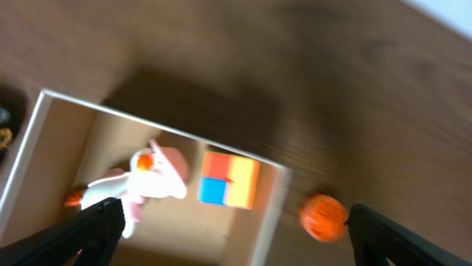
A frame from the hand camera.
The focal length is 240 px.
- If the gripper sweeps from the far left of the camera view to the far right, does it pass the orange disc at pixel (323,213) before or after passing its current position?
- After.
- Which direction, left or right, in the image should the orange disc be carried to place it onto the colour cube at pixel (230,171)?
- Left.
